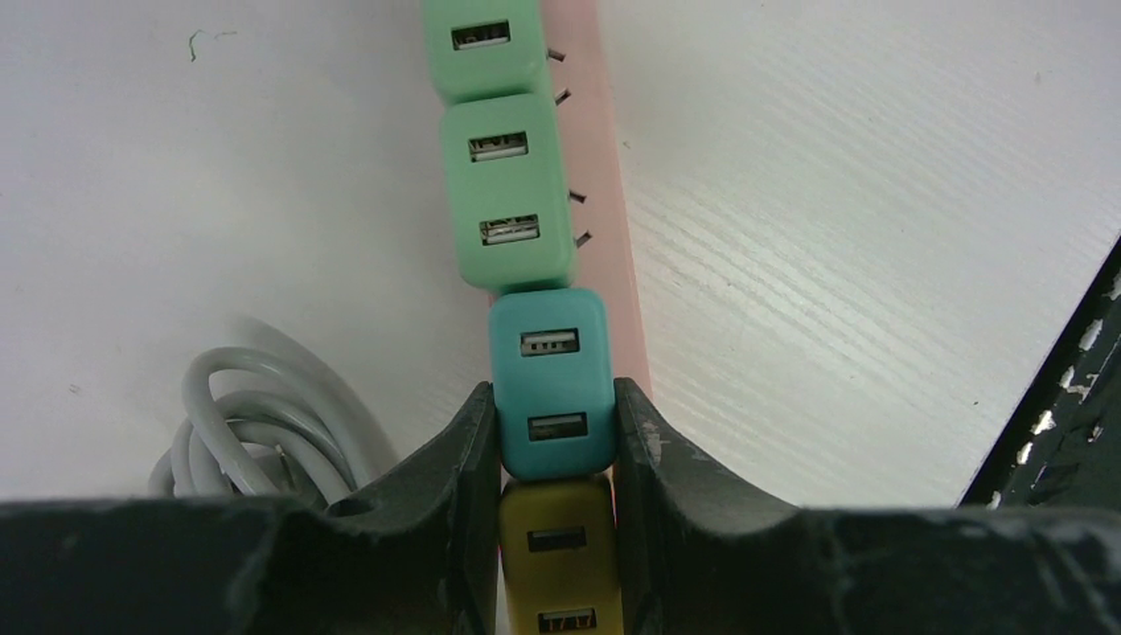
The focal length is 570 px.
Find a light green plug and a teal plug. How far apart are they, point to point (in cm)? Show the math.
Light green plug: pixel (500, 139), depth ≈ 11.9 cm
Teal plug: pixel (550, 347), depth ≈ 11.9 cm
Gap in the image plane ≈ 4.4 cm
Depth gap = 11.9 − 11.9 = 0.0 cm
Straight-line distance = √(gap in the image plane² + depth gap²) = √(4.4² + 0.0²) = 4.4 cm
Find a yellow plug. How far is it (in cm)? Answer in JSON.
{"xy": [554, 515], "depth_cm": 11.8}
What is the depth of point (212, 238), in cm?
19.4
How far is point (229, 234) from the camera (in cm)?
19.4
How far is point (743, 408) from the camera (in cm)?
19.4
